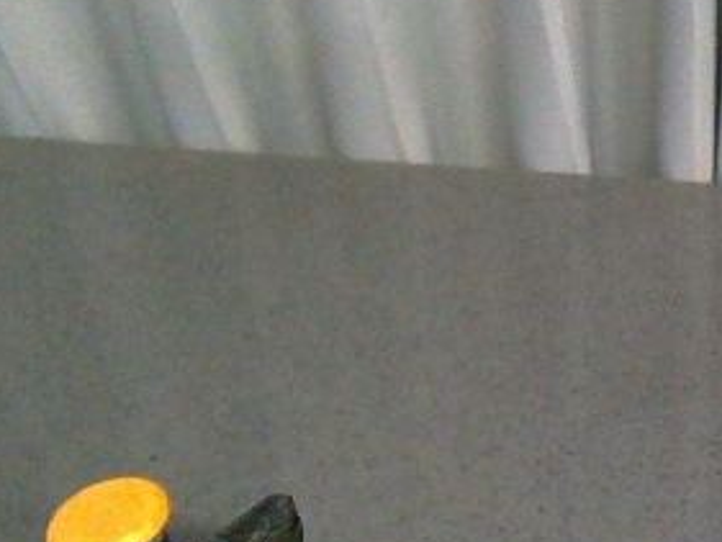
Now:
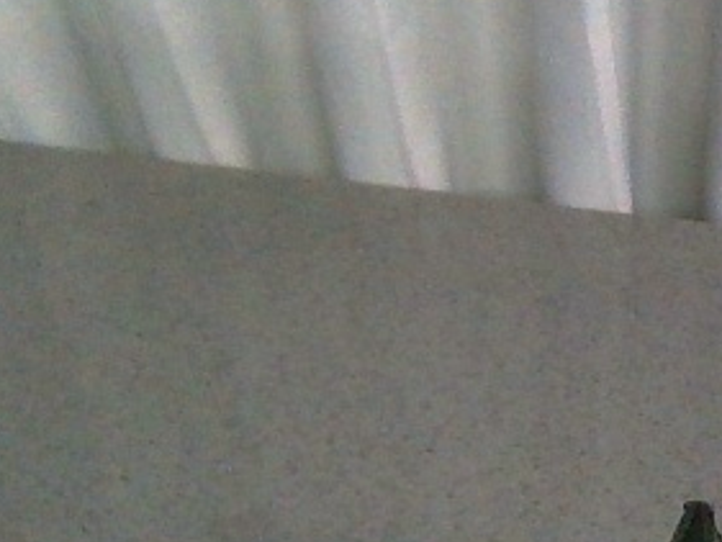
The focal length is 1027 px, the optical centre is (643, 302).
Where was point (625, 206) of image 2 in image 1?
[585, 169]
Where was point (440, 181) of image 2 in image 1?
[425, 156]
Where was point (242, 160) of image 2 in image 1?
[253, 145]
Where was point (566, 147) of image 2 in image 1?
[532, 118]
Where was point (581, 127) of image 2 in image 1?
[544, 98]
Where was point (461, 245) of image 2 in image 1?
[443, 204]
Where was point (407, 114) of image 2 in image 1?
[394, 95]
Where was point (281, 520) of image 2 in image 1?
[290, 402]
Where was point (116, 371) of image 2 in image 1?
[149, 303]
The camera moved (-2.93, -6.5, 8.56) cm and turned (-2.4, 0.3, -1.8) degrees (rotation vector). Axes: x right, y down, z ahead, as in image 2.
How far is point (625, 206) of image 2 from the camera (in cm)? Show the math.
Same point in image 1: (585, 169)
Lens distortion: small
Without the rotation = (585, 169) rotated by (2.4, -0.3, 1.8) degrees = (584, 123)
Disparity in y = 123 − 206 = -83 px
Pixels from centre = 123 − 302 = -179 px
Depth = (focal length × move down − pixels from centre × move ahead) ÷ disparity = (1027 × (-6.5) − (-179) × 8.56) ÷ (-83) = (-6675.5 − (-1532.24)) ÷ (-83) = -5143.26 ÷ (-83) = 62.0 cm
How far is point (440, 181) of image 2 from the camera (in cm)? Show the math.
Same point in image 1: (425, 156)
Lens distortion: small
Without the rotation = (425, 156) rotated by (2.4, -0.3, 1.8) degrees = (423, 105)
Disparity in y = 105 − 181 = -76 px
Pixels from centre = 105 − 302 = -197 px
Depth = (focal length × move down − pixels from centre × move ahead) ÷ disparity = (1027 × (-6.5) − (-197) × 8.56) ÷ (-76) = (-6675.5 − (-1686.32)) ÷ (-76) = -4989.18 ÷ (-76) = 65.6 cm
